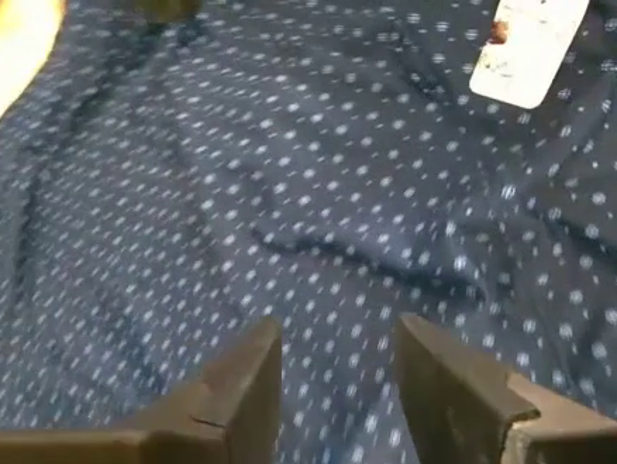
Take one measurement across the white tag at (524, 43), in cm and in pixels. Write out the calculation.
Real size ≈ 3.5 cm
Opposite edges: (491, 31), (562, 58)
Apparent size = √((562 − 491)² + (58 − 31)²) = 76 px
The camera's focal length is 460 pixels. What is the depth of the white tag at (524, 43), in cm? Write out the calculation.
Depth = focal length × real size ÷ apparent size = 460 × 3.5 ÷ 76 = 21.2 cm
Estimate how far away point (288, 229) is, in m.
0.263
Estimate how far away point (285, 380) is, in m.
0.253
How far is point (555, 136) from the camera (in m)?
0.203
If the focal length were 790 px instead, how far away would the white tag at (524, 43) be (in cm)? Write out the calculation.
Depth = focal length × real size ÷ apparent size = 790 × 3.5 ÷ 76 = 36.4 cm
